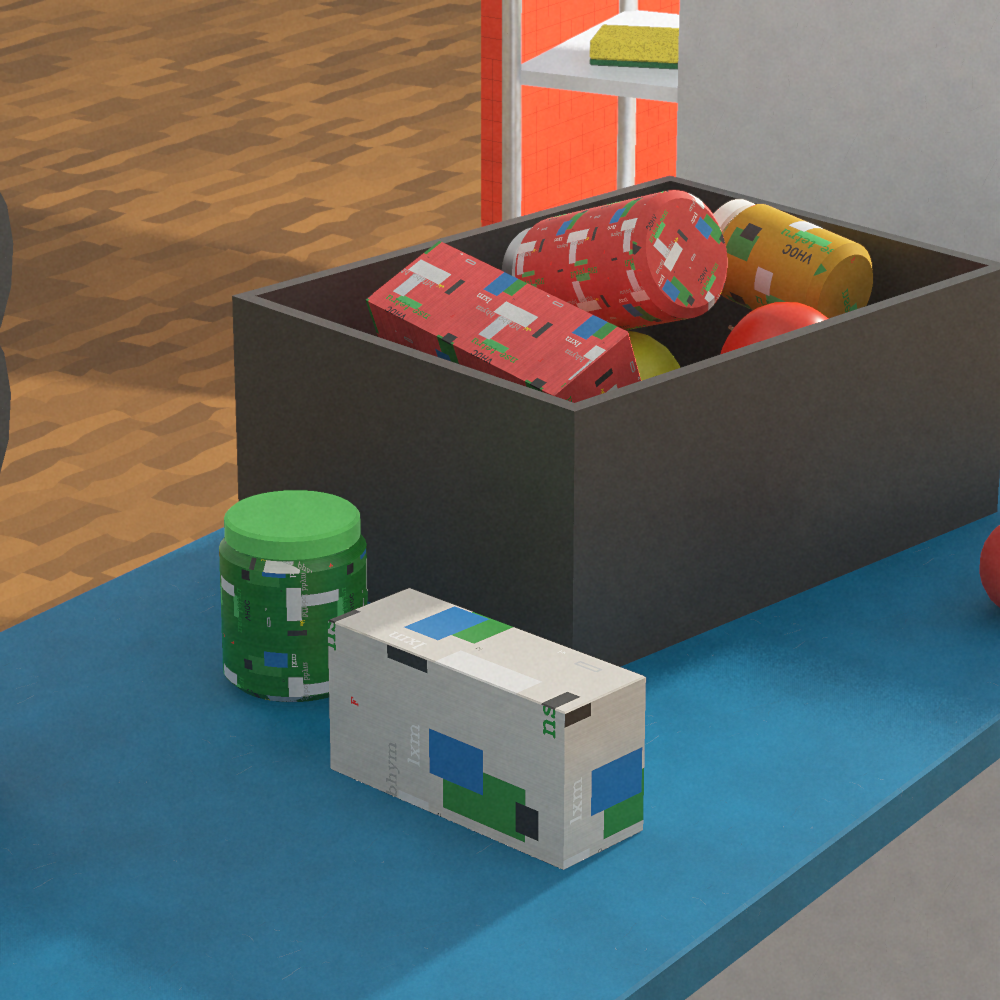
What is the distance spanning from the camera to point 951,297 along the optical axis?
2.096 metres

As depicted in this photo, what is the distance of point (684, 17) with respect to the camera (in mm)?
2521

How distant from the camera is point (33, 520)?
385.7 cm

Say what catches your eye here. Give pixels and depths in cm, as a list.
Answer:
- jar [287,589]: 188.1 cm

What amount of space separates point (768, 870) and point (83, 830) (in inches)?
14.28

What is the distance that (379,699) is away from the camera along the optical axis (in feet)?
5.856

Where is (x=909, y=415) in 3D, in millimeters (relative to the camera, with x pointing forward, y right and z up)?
(2097, 259, 53)

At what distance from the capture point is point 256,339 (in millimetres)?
2066

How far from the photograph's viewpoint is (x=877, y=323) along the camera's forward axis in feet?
6.722

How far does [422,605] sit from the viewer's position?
1816 millimetres

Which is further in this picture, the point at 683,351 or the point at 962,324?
the point at 683,351

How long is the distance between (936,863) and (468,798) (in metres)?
0.945

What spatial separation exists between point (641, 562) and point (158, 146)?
3567 millimetres

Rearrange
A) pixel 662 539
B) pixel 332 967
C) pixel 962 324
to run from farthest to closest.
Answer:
pixel 962 324 → pixel 662 539 → pixel 332 967

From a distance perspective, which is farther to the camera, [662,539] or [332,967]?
[662,539]

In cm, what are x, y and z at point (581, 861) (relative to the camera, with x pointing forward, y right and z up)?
(172.8, 4.2, -18.8)

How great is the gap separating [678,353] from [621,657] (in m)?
0.448

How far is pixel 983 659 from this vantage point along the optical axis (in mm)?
1970
